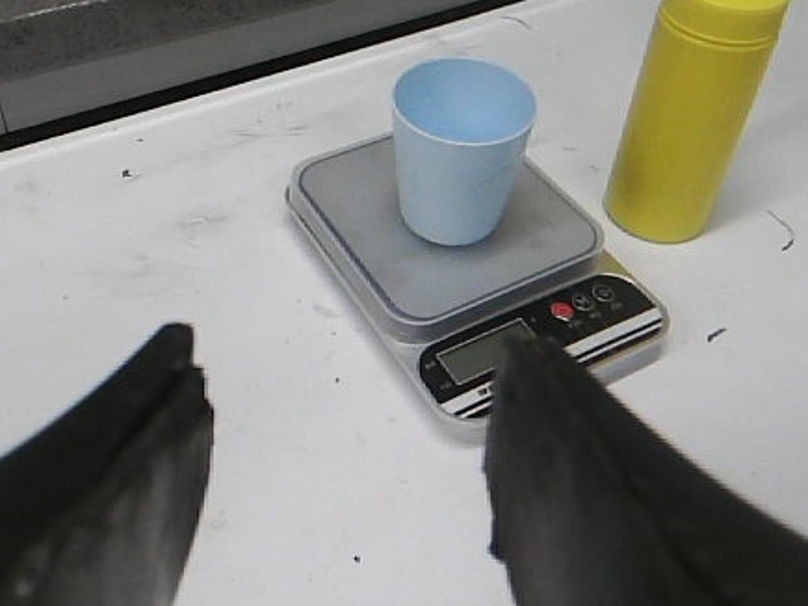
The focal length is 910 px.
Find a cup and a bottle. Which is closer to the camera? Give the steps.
Cup: pixel (463, 114), depth: about 50.8 cm
Bottle: pixel (727, 0), depth: about 46.0 cm
Depths: 46.0 < 50.8
Closer: bottle
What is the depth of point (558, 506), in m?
0.097
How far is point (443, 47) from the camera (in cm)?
73.2
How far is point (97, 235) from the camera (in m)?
0.556
